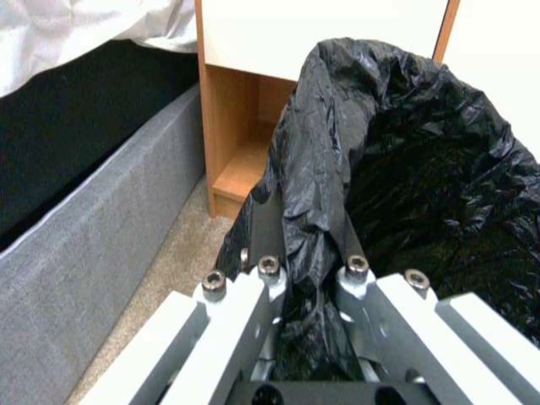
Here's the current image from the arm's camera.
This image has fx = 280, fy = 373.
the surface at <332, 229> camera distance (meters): 0.10
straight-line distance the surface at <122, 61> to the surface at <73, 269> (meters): 0.25
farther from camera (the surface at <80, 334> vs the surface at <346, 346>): surface at <80, 334>
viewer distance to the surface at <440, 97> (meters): 0.17
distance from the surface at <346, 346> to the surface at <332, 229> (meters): 0.03
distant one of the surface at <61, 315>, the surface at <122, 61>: surface at <122, 61>
